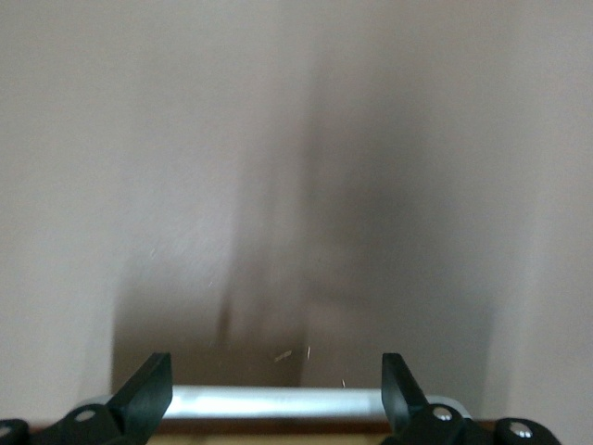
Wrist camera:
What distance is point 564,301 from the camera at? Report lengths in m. 0.368 metres.
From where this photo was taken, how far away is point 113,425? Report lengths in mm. 104 millimetres.
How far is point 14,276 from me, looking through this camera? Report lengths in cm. 29.9 centimetres.
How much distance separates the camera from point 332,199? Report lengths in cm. 33.0 centimetres.
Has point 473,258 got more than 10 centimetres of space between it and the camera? Yep.
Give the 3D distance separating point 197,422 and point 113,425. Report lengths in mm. 195 millimetres.
